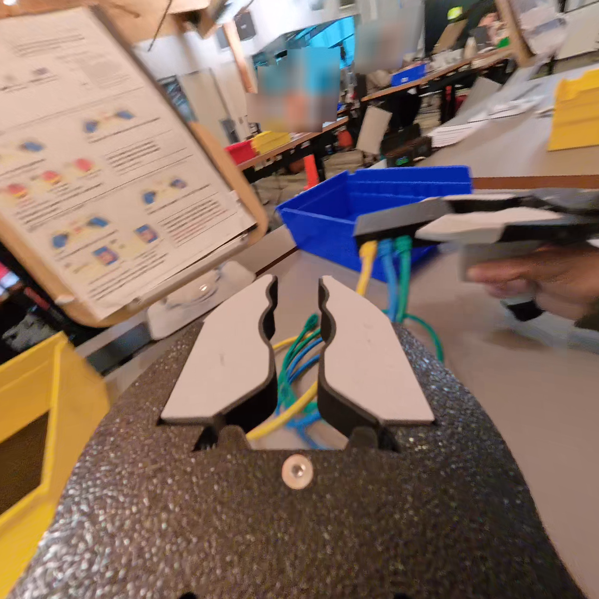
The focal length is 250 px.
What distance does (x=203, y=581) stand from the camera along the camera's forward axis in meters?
0.037

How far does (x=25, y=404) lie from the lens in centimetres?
36.2

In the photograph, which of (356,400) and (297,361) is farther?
(297,361)

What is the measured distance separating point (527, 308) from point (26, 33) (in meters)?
0.756

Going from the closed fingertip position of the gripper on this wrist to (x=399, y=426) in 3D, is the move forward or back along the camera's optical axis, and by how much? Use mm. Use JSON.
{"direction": "back", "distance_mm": 82}

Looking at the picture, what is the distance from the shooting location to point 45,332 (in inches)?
73.32

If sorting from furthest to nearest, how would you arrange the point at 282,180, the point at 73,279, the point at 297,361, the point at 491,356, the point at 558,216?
the point at 282,180, the point at 73,279, the point at 297,361, the point at 491,356, the point at 558,216

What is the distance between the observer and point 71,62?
383mm

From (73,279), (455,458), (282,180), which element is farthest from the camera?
(282,180)

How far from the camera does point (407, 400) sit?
0.218 ft

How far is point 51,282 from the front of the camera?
13.24 inches

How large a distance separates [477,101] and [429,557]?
454.5 cm

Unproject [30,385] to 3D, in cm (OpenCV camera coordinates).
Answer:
(-38.3, 12.3, 35.7)

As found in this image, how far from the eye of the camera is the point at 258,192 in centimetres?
436.6

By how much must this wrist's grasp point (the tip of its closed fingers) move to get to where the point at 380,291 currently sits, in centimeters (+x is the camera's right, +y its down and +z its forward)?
(12.4, -0.2, 24.0)

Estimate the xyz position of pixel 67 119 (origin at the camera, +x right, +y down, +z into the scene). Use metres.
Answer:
(-0.339, -0.263, 0.367)

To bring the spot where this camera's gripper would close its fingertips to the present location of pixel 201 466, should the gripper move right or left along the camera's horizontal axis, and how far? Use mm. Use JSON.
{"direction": "left", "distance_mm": 19}

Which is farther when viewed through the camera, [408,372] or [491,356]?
[491,356]

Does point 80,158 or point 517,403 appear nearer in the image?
point 517,403

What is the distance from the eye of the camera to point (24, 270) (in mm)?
607

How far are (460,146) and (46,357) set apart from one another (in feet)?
3.544

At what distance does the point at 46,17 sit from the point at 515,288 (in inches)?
29.11

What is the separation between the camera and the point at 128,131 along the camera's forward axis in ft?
1.297

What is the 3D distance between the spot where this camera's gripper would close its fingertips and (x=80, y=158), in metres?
0.435

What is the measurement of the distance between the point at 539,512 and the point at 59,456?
35.2 cm

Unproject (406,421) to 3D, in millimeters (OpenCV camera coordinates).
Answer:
(26, 30, 62)

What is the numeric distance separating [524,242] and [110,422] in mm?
276
